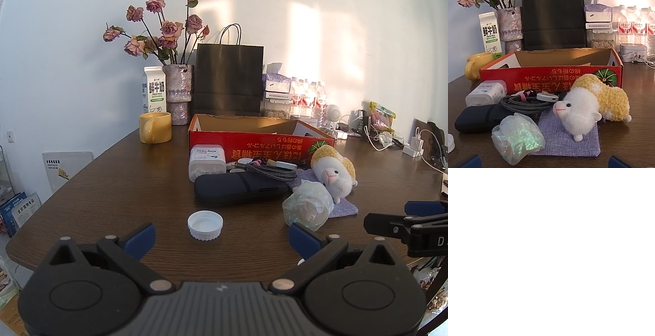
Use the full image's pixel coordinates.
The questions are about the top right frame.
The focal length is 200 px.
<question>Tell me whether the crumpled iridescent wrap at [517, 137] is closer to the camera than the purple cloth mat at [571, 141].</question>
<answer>yes</answer>
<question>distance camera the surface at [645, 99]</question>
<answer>38.8 centimeters</answer>
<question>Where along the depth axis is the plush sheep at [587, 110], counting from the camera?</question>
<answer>25.6 centimeters</answer>
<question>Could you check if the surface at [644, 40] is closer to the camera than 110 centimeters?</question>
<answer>yes</answer>
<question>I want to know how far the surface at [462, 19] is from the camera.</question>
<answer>96.3 centimeters</answer>
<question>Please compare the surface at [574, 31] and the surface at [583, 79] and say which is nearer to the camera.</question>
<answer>the surface at [583, 79]</answer>
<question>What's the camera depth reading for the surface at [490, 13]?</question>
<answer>77.9 centimeters</answer>
